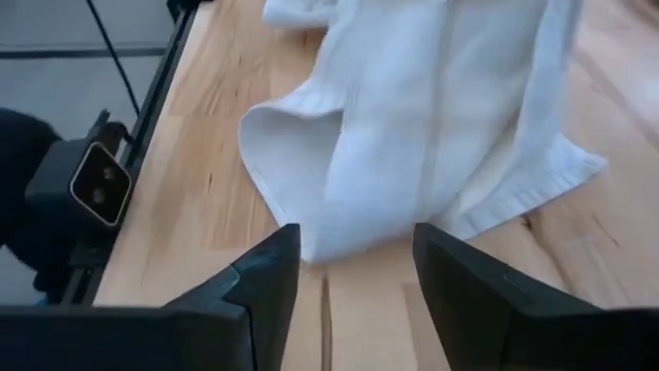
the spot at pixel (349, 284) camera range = 0.20 metres.
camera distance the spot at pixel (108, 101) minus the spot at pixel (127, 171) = 1.07 metres.
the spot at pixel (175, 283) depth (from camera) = 0.20 metres.
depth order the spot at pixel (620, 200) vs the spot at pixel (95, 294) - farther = The spot at pixel (620, 200).
